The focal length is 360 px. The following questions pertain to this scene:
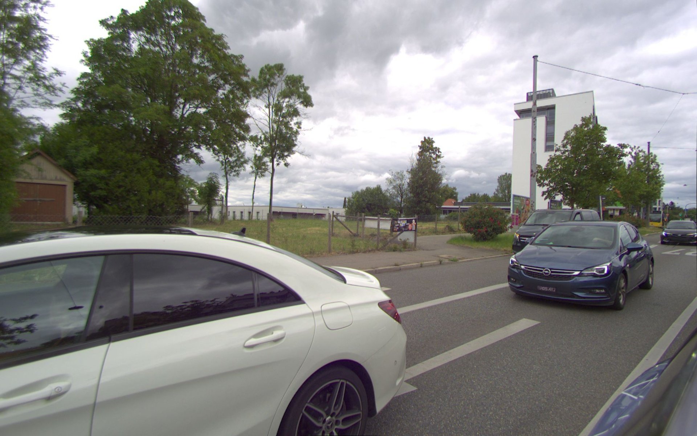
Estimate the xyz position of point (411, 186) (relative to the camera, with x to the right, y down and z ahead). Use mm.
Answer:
(11371, -4412, 60433)

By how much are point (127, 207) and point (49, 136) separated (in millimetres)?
5887

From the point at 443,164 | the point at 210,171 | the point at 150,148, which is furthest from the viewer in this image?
the point at 443,164

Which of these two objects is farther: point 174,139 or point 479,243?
point 174,139

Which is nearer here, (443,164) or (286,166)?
(286,166)

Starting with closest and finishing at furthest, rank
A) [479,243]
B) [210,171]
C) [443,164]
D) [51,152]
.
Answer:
1. [479,243]
2. [51,152]
3. [210,171]
4. [443,164]

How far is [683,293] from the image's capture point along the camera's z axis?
282 inches

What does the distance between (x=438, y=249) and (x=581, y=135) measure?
17452 millimetres

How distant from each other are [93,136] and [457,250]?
2059cm

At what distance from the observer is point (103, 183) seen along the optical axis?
66.5ft

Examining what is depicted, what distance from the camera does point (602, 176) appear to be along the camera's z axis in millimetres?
26371

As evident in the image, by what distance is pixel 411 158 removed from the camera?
61638 mm

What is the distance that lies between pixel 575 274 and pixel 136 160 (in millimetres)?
23568

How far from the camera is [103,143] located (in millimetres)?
20437

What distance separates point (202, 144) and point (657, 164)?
165 ft

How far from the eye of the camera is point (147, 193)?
2305 centimetres

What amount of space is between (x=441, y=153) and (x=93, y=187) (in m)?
58.0

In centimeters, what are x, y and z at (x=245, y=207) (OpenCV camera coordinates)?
(-1785, -114, 6511)

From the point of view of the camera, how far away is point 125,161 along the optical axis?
2118 cm

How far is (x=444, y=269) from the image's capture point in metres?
10.2

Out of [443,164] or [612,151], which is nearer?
[612,151]

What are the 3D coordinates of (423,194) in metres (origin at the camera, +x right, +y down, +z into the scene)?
(12.95, -3.06, 59.01)

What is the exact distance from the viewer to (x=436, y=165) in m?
66.2
